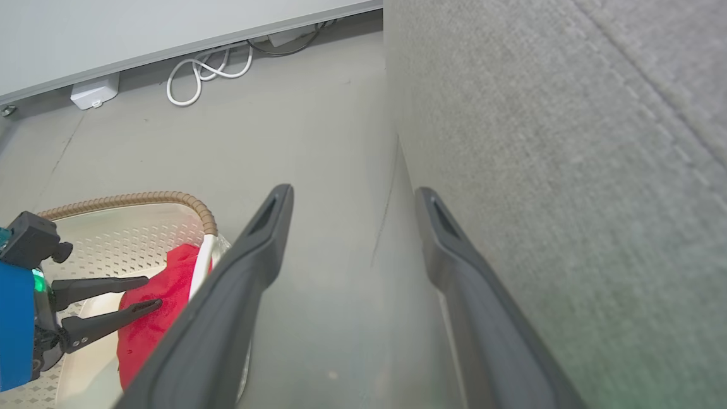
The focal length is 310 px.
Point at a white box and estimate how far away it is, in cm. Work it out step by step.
Location: (95, 92)
Opposite edges: (71, 100), (118, 86)
Apparent size = sqrt((118 - 71)**2 + (100 - 86)**2) = 49 px
Actual size ~ 10.0 cm
Depth = focal length * actual size / apparent size = 310 * 10.0 / 49 = 63.3 cm
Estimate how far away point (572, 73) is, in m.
0.092
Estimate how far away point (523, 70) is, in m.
0.108
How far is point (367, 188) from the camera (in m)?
0.461
